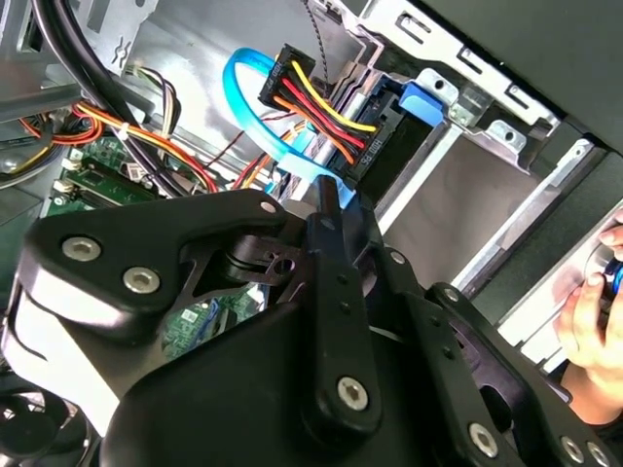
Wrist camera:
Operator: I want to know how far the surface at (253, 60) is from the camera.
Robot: 17.6 centimetres
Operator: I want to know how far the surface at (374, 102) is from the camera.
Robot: 15.8 centimetres
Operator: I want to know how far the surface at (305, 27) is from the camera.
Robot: 27.2 centimetres
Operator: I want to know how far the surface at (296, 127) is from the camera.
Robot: 23.4 centimetres
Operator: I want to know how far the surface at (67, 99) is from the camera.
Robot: 24.5 centimetres
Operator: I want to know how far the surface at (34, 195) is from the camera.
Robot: 32.0 centimetres
